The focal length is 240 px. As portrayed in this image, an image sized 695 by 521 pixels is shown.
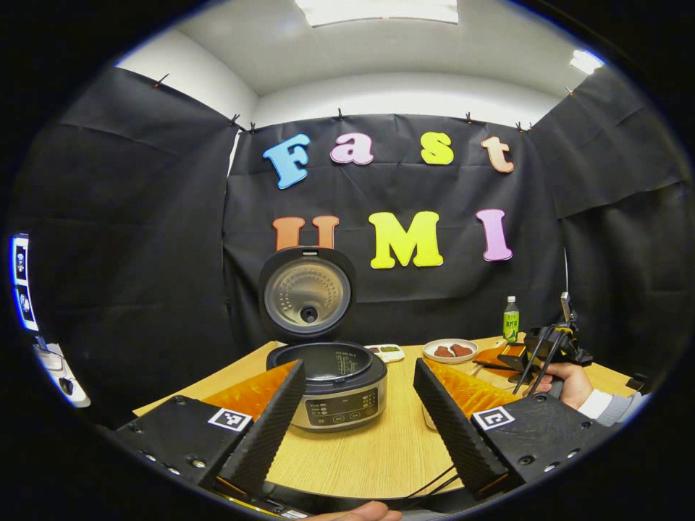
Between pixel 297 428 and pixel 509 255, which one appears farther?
pixel 509 255

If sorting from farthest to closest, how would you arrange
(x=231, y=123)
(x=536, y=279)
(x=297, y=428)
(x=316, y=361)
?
(x=231, y=123)
(x=536, y=279)
(x=316, y=361)
(x=297, y=428)

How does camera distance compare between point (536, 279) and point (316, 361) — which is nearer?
point (316, 361)

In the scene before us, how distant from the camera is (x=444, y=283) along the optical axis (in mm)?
971

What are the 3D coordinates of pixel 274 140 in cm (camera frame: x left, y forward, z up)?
(44.0, 113.7, 79.0)

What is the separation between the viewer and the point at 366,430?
31.8cm

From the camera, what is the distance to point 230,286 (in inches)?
40.10

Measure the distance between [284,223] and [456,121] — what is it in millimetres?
1191

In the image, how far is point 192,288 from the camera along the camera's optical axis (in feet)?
2.740

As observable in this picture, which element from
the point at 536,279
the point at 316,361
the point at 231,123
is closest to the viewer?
the point at 316,361

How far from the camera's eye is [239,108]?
4.357 feet

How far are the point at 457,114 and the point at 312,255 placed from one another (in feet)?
4.648

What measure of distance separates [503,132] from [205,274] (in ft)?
5.971

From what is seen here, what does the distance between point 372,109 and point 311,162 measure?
657 mm

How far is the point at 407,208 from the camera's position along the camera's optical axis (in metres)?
1.037

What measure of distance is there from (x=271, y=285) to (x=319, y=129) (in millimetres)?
1121

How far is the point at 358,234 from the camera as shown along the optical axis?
3.402 feet

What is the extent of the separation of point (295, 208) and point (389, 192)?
0.458 m

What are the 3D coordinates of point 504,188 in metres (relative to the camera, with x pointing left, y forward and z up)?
(-0.790, 0.921, 0.422)

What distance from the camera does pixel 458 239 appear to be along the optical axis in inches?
38.71

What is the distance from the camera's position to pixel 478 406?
73 mm

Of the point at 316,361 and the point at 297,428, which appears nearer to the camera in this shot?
the point at 297,428

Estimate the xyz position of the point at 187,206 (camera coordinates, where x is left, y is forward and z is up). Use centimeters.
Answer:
(72.2, 82.5, 27.0)
